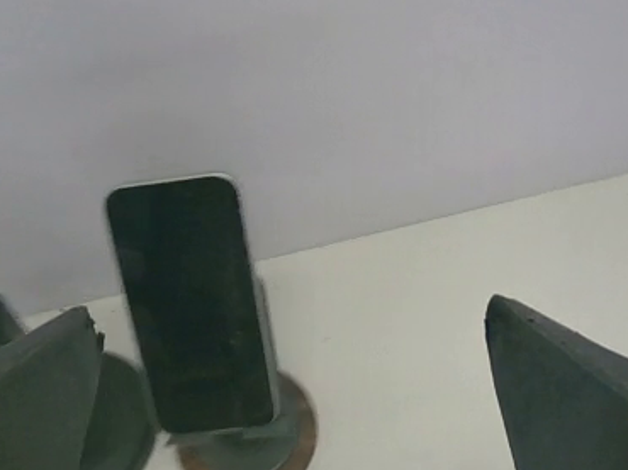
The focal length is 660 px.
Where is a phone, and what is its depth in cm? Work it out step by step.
Position in the image: (179, 229)
Endpoints: (132, 320), (258, 291)
Span in the image = sqrt((258 - 132)^2 + (320 - 291)^2) = 129 px
Physical span ≈ 6.9 cm
Distance = focal length * physical span / span in the image = 660 * 6.9 / 129 = 35.3 cm
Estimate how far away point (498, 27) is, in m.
0.39
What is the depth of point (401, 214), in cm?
51.3
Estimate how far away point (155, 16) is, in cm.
34.3
